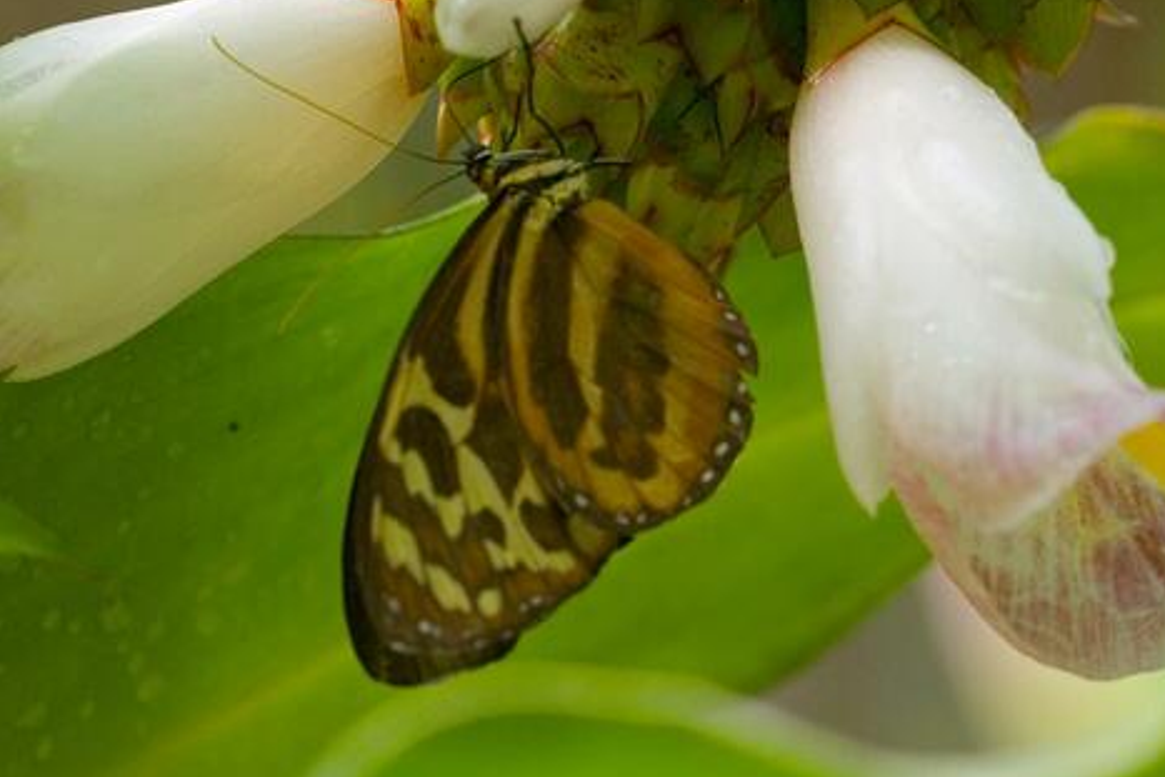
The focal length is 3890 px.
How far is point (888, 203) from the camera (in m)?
0.291
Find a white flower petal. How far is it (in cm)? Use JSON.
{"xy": [1013, 378], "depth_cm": 27.9}
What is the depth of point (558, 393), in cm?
33.6
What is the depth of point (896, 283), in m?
0.288
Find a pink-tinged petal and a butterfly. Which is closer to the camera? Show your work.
Pink-tinged petal: at (1128, 540), depth ~ 28.7 cm
Butterfly: at (533, 420), depth ~ 33.8 cm
Compare the depths: 28.7 < 33.8
Answer: pink-tinged petal
